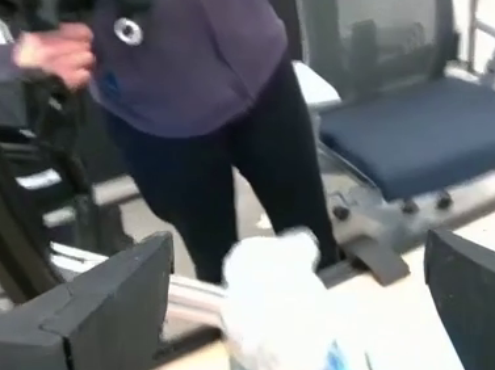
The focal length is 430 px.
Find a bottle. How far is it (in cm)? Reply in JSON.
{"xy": [288, 368], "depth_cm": 9.8}
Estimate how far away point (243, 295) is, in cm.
9.8
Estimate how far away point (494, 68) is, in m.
1.176
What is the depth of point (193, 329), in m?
0.277
